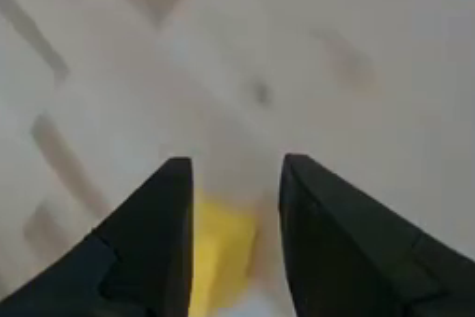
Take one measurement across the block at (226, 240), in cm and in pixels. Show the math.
Actual size ≈ 4.0 cm
Endpoints: (223, 307), (228, 199)
Apparent size = √((228 - 223)² + (307 - 199)²) = 108 px
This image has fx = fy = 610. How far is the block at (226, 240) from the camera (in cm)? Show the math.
Distance = focal length · actual size / apparent size = 610 · 4.0 / 108 = 22.6 cm
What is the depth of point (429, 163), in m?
0.190
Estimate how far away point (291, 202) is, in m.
0.096
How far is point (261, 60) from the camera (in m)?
0.221
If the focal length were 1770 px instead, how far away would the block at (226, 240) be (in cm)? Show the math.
Distance = focal length · actual size / apparent size = 1770 · 4.0 / 108 = 65.6 cm
